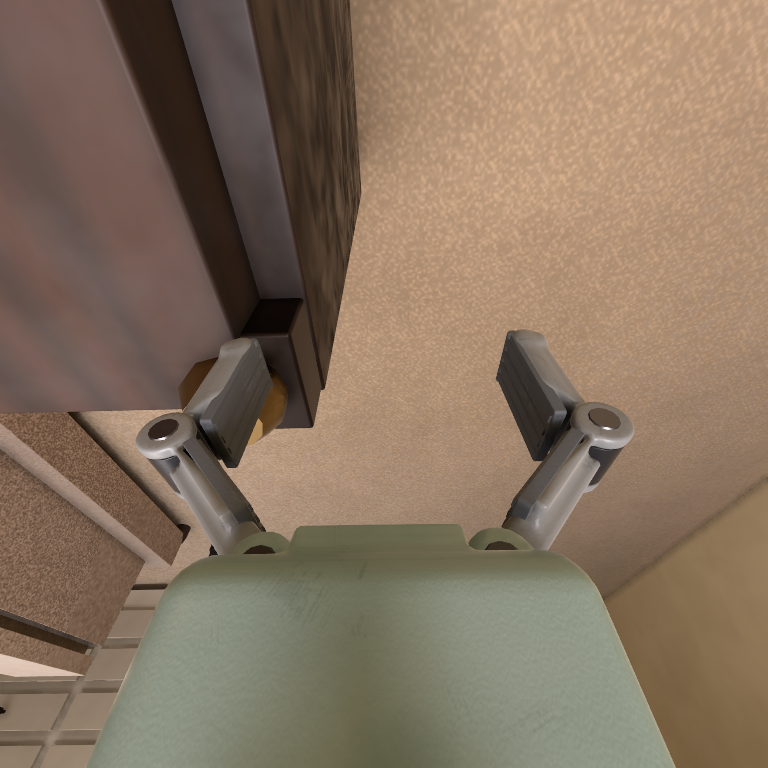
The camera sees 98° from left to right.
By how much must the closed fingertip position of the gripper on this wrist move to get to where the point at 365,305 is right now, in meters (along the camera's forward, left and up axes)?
(0.870, 0.056, 0.229)

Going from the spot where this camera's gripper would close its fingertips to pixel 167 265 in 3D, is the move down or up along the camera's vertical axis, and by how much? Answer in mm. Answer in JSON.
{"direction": "up", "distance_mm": 33}

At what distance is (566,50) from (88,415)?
185.3cm

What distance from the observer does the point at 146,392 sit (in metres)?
0.166

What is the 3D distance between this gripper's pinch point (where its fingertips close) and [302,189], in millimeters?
105

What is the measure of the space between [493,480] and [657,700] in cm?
240.9

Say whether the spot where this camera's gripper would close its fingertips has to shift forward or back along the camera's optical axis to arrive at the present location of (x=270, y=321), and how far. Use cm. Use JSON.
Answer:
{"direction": "forward", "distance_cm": 2.2}

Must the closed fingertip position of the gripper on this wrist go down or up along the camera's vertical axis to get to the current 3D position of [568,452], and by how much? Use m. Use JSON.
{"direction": "down", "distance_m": 0.028}

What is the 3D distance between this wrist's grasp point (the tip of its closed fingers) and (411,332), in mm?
953

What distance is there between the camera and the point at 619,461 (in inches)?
61.27

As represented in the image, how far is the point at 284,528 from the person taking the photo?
1.986 metres

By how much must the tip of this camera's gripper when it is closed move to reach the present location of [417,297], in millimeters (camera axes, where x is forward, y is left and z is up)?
(854, -101, 249)

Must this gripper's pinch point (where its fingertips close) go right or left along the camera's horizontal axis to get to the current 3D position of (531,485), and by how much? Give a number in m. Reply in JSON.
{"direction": "right", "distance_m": 0.035}

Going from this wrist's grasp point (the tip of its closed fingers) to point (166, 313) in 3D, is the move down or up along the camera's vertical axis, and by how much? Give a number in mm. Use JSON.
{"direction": "up", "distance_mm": 18}

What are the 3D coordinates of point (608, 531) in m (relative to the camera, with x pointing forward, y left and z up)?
(2.049, -1.397, -0.918)

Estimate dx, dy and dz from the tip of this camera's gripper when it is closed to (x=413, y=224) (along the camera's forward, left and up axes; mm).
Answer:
(717, -77, 403)

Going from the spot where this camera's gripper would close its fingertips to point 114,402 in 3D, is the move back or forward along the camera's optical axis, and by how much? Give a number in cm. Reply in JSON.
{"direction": "forward", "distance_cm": 3.4}

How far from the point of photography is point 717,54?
2.131 feet

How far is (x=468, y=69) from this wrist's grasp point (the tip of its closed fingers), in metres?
0.831

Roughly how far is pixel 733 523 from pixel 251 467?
102.58 inches
